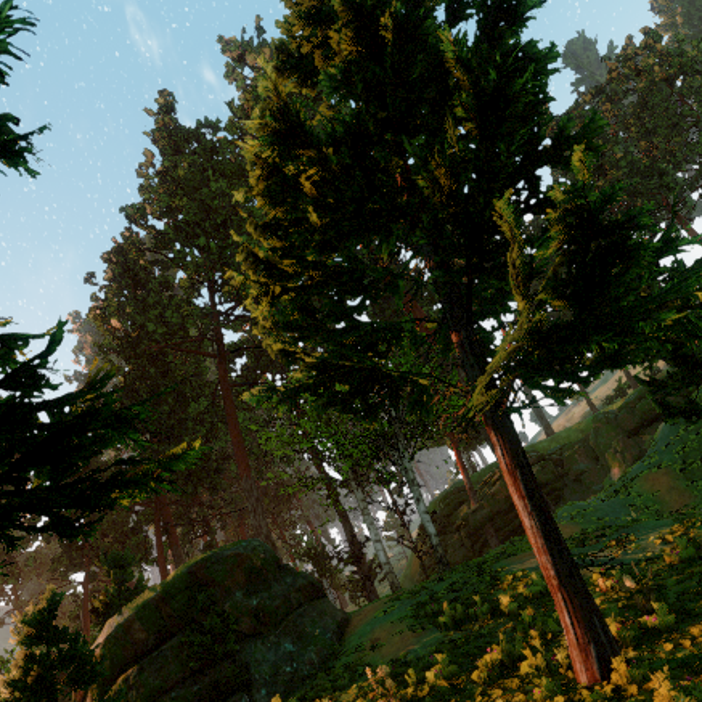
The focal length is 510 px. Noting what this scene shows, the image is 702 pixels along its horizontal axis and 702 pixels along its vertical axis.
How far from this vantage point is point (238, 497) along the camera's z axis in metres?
42.9

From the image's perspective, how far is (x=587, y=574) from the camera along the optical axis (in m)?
12.1

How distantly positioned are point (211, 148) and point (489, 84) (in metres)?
40.3

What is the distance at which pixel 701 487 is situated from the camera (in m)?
23.5

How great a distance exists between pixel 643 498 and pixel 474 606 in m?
17.6

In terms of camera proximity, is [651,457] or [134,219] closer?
[651,457]

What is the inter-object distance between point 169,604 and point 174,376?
2599 centimetres

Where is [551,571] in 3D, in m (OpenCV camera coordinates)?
(2.77, 3.06, 6.81)

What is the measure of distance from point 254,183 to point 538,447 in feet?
137

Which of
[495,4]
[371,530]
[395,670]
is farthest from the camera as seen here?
[371,530]

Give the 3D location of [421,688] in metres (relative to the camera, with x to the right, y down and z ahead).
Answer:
(1.23, 5.91, 8.36)

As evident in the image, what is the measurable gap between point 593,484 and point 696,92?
139ft

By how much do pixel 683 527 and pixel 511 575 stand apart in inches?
176

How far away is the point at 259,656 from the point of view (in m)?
13.6

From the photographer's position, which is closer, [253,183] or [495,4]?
[495,4]

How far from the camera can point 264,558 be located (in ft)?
54.0

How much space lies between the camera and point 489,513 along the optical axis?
39582 mm

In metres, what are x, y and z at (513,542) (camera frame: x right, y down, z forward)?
(7.97, 9.49, 24.42)

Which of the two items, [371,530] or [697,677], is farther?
[371,530]

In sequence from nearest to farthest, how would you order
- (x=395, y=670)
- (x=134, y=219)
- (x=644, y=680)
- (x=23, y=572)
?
(x=644, y=680) < (x=395, y=670) < (x=134, y=219) < (x=23, y=572)

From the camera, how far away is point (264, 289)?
7903 mm

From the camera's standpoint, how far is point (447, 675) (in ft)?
27.2

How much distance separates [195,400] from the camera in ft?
121
